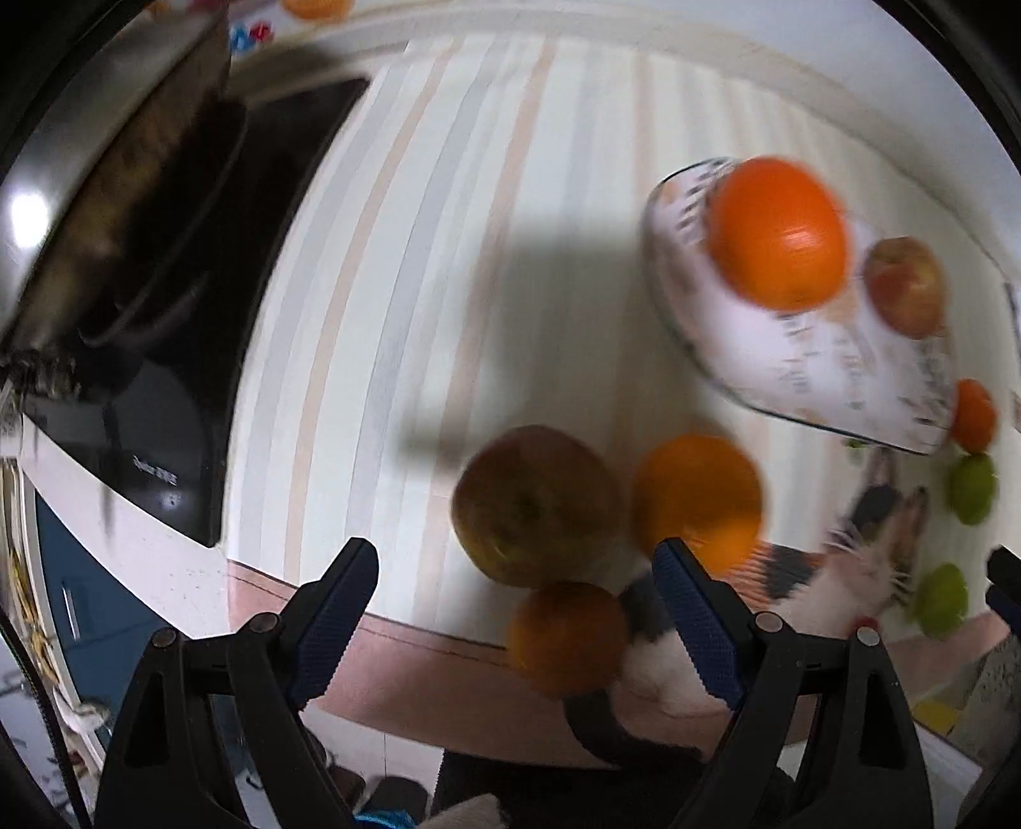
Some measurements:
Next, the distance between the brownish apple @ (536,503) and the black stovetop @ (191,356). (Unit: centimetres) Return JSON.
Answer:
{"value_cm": 26.1}
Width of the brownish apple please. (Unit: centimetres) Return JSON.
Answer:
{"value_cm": 6.3}
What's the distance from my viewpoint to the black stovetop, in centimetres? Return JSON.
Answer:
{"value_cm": 20.6}
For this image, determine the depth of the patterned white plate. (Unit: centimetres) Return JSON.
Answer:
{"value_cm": 17.5}
